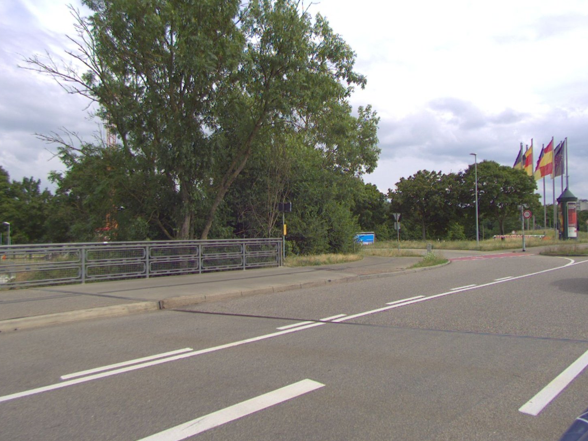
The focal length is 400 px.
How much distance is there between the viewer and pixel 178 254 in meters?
13.5

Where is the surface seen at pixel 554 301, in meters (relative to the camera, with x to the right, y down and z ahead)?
(5.20, 1.56, 8.41)

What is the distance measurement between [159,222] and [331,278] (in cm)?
734

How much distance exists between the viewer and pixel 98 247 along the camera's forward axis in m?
10.4

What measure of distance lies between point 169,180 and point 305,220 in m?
7.15

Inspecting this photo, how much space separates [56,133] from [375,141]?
736 inches

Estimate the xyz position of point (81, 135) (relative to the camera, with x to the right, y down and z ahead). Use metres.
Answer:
(-10.25, -3.94, 18.70)

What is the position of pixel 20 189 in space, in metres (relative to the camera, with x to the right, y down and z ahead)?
(-40.75, -4.40, 57.18)

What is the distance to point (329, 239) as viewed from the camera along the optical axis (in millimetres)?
20036

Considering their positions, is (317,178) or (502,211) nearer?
(317,178)

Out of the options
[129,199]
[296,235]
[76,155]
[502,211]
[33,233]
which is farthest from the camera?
[502,211]

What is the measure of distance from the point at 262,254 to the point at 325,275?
9.75ft

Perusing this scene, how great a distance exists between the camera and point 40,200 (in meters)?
56.1

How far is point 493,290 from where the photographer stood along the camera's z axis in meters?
10.0

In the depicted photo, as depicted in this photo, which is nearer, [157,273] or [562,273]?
[157,273]

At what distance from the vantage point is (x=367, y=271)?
44.7 ft

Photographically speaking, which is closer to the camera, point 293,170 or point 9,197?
point 293,170

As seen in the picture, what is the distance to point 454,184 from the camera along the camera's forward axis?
2621 inches

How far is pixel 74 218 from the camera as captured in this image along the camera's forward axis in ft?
54.3

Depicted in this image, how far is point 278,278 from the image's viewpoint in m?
11.4

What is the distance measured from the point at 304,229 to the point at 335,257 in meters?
1.86

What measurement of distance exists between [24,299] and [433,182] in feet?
214

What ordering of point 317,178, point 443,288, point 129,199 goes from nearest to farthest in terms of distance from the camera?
1. point 443,288
2. point 129,199
3. point 317,178
